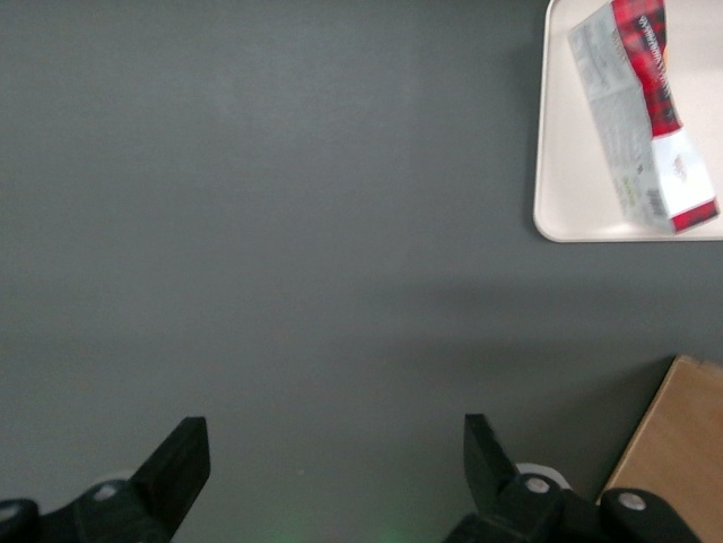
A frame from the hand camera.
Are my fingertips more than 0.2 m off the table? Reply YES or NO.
YES
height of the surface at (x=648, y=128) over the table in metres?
0.098 m
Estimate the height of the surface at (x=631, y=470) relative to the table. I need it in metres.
0.037 m
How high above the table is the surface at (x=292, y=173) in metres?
0.000 m
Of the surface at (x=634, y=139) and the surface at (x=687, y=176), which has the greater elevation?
The surface at (x=687, y=176)
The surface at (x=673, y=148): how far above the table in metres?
0.105 m
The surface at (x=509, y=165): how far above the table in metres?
0.000 m
